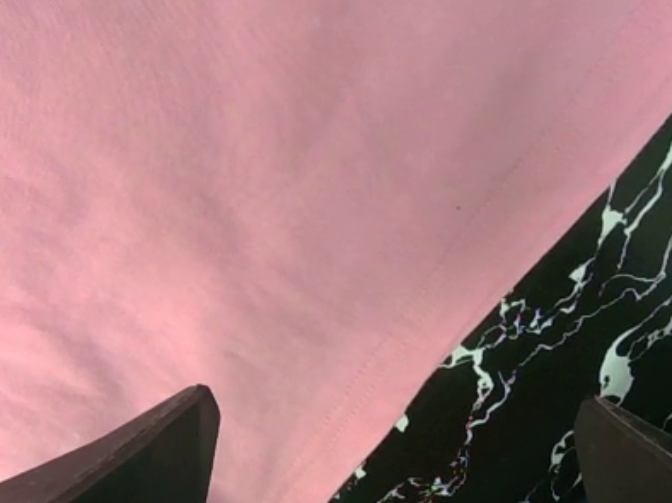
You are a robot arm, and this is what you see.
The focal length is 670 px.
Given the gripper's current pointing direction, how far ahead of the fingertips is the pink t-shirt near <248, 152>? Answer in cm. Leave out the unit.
6.3
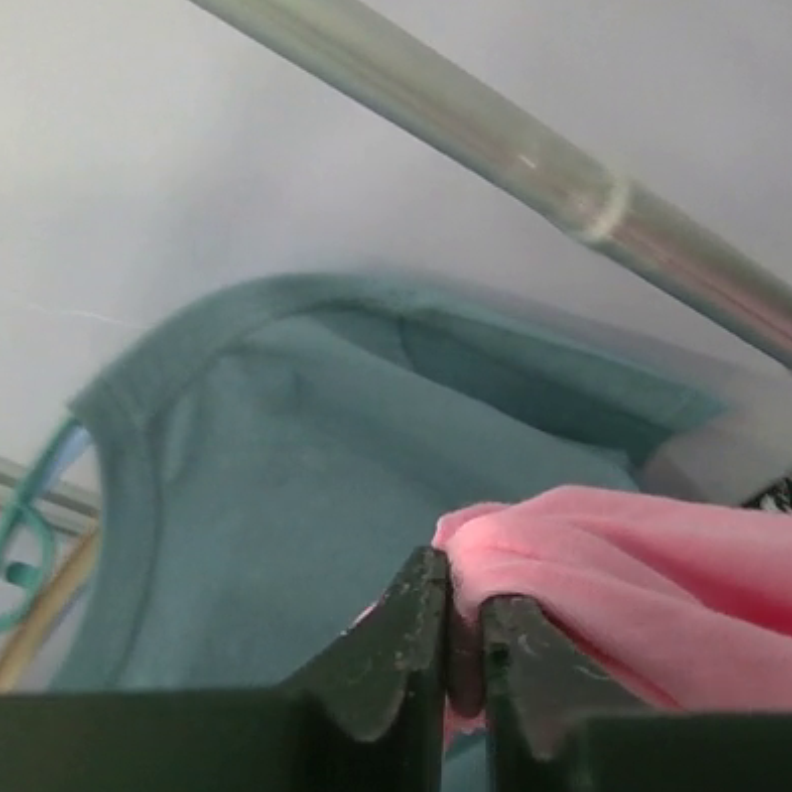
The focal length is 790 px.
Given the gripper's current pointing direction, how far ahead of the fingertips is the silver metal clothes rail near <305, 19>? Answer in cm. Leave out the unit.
11.0
